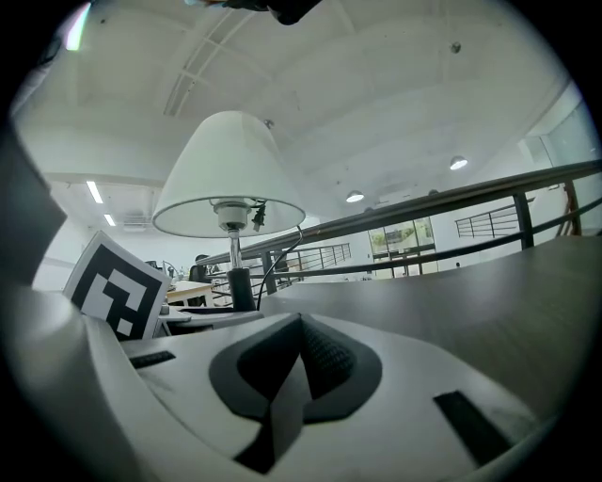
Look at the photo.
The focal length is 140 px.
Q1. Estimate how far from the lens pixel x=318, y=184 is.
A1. about 4.821 m

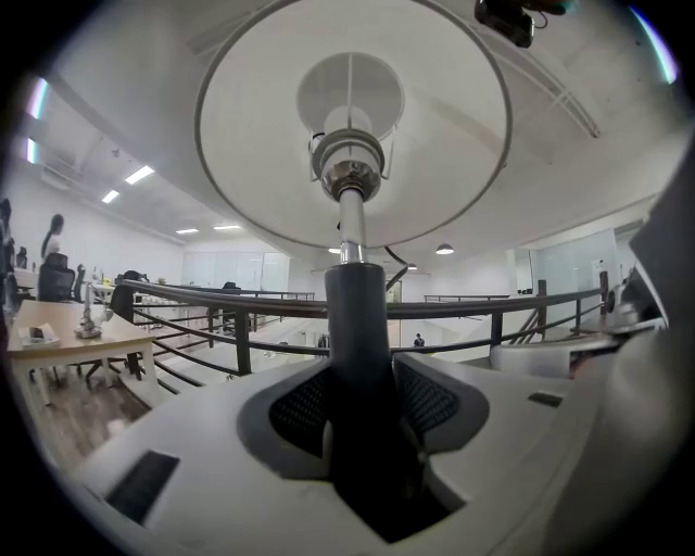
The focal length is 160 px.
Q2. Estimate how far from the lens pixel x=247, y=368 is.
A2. about 0.706 m

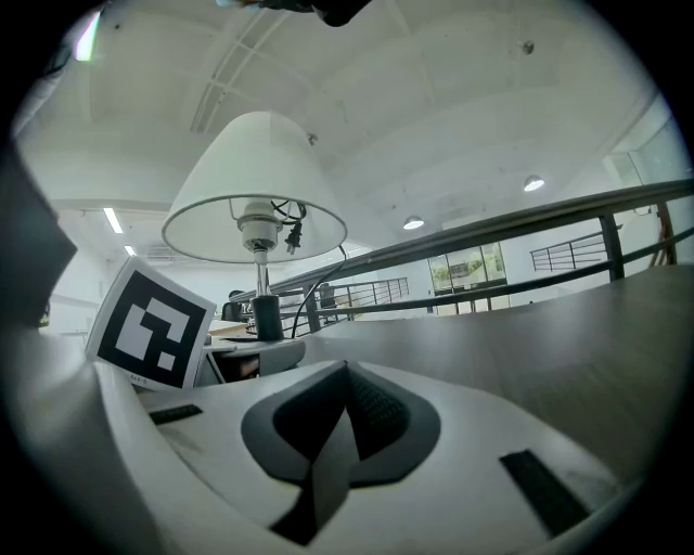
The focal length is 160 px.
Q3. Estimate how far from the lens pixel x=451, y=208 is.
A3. about 4.793 m

